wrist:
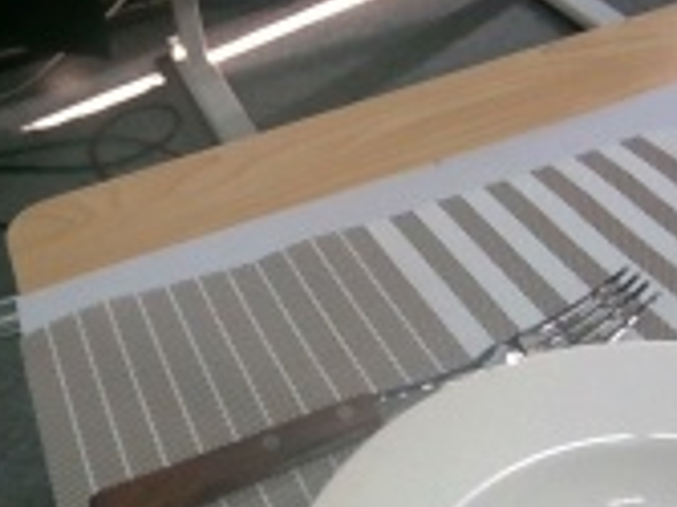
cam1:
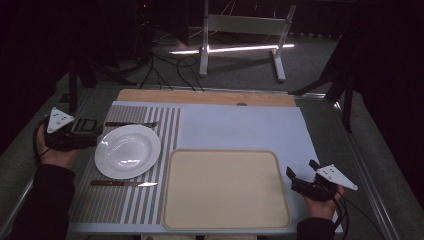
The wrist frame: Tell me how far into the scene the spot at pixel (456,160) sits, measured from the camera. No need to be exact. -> The distance from the camera to the spot at pixel (456,160) is 413 mm.
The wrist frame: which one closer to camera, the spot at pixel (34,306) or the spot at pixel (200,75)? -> Between the spot at pixel (34,306) and the spot at pixel (200,75), the lens is nearest to the spot at pixel (34,306).
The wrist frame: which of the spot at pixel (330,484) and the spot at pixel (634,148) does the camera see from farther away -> Out of the spot at pixel (330,484) and the spot at pixel (634,148), the one further from the camera is the spot at pixel (634,148).
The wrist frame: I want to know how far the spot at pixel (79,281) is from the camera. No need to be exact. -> The camera is separated from the spot at pixel (79,281) by 365 mm.
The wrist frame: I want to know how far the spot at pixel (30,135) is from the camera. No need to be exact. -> The spot at pixel (30,135) has a depth from the camera of 1624 mm.
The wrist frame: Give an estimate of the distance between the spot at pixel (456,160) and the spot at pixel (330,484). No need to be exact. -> Measured point to point, the spot at pixel (456,160) and the spot at pixel (330,484) are 210 mm apart.
